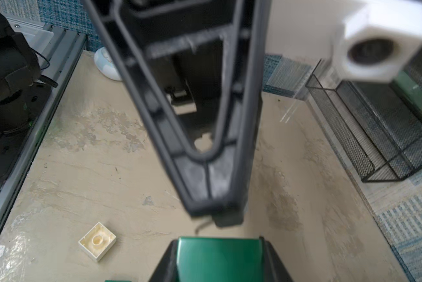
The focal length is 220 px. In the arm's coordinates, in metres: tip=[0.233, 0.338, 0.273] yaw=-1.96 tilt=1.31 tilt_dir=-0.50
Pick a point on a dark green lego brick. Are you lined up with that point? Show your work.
Dark green lego brick: at (219, 269)
Going straight down, the gripper lands at: (220, 258)
Error right in the picture ~ -0.004 m
Error up in the picture ~ -0.007 m
Picture right, in the arm's axes = (cos(yaw), sin(yaw)) = (cos(-1.96), sin(-1.96)) = (-0.379, -0.925)
Picture up, in the arm's axes = (-sin(yaw), cos(yaw)) = (0.925, -0.379)
Move = error right * picture right + error up * picture up = -0.004 * (-0.379, -0.925) + (-0.007) * (0.925, -0.379) = (-0.005, 0.006) m
Target = tip + move = (0.233, 0.338) + (-0.005, 0.006) = (0.228, 0.344) m
Distance to move = sqrt((-0.005)**2 + 0.006**2) = 0.008 m
Lined up (within 0.02 m)? 0.008 < 0.02, so yes
